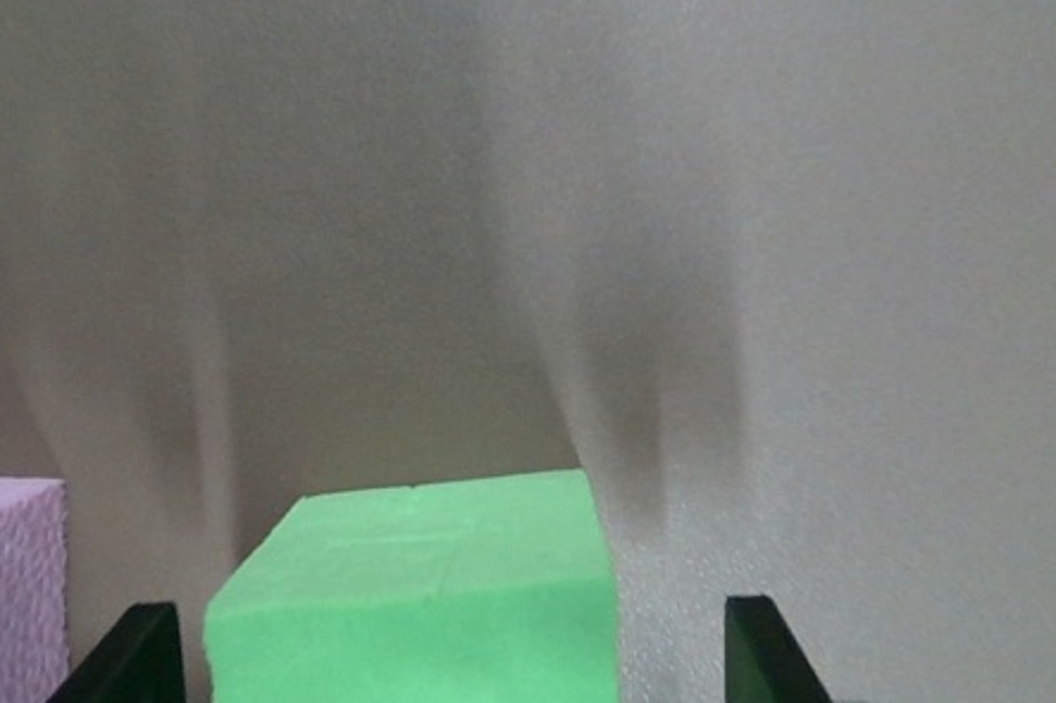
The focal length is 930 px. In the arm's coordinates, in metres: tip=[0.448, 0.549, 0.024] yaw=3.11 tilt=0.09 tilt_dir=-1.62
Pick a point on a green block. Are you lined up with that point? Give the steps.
Green block: at (411, 644)
Where the gripper would land: (455, 613)
Gap right in the image: about -0.003 m
Gap up in the image: about 0.012 m, after correcting for the viewing angle (in raw pixels, the point is below the landing spot)
Image right, in the arm's axes = (cos(yaw), sin(yaw)) = (cos(3.11), sin(3.11)) = (-1.000, 0.032)
Image up, in the arm's axes = (-sin(yaw), cos(yaw)) = (-0.032, -1.000)
Move = gap right * image right + gap up * image up = -0.003 * (-1.000, 0.032) + 0.012 * (-0.032, -1.000) = (0.003, -0.012) m
New position = tip + move = (0.448, 0.549) + (0.003, -0.012) = (0.451, 0.537) m
Length of the move = sqrt(0.003^2 + (-0.012)^2) = 0.012 m
Lined up (within 0.02 m)? 0.012 < 0.02, so yes
